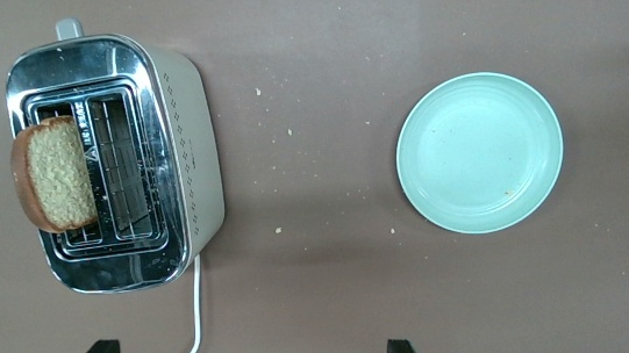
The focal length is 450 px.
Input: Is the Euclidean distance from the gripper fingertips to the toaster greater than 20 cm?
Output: Yes
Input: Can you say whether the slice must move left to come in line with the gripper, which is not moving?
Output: No
